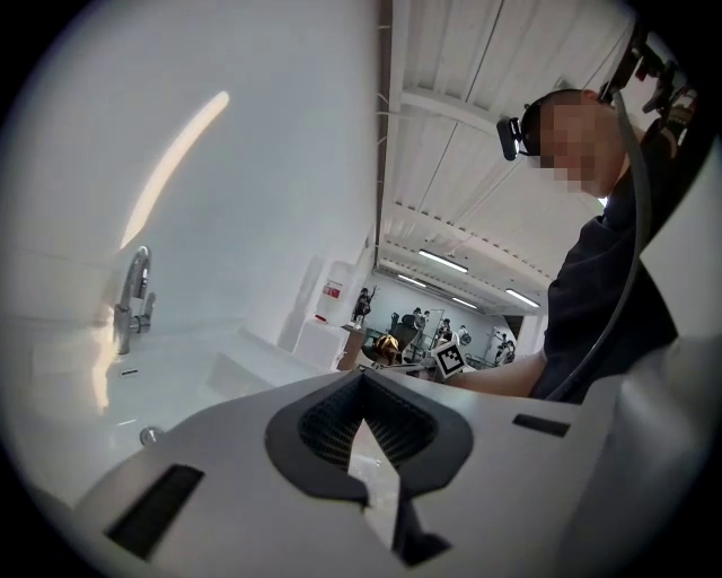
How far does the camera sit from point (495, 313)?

5.8 meters

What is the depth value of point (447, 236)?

2.9 meters

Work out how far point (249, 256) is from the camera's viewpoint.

0.7 meters

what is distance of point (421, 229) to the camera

3.3 meters

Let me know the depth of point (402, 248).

4.7 meters

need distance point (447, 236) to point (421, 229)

0.6 meters

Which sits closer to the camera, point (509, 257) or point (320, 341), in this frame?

point (320, 341)

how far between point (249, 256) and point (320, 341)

0.7 meters

